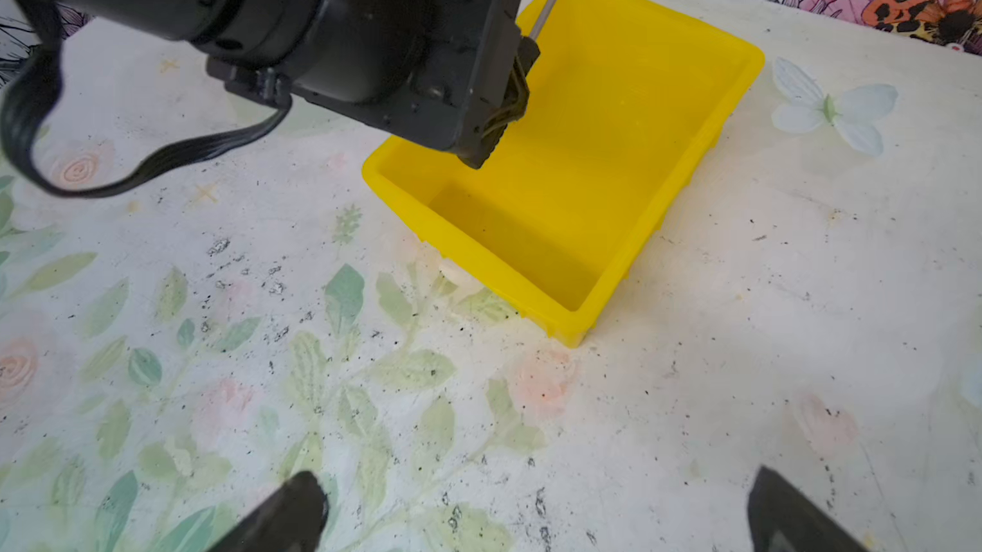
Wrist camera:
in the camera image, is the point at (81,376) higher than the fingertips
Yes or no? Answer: Yes.
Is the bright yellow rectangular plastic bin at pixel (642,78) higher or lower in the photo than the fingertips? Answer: In the photo, the bright yellow rectangular plastic bin at pixel (642,78) appears higher than the fingertips.
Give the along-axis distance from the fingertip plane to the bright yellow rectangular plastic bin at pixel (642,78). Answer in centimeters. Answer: About 32.6cm along the axis.
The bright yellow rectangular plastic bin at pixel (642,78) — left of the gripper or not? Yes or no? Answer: no
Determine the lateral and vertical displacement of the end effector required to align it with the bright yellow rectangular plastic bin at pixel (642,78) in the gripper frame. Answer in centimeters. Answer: It's 9.7cm right and 3.8cm up in the gripper's frame.
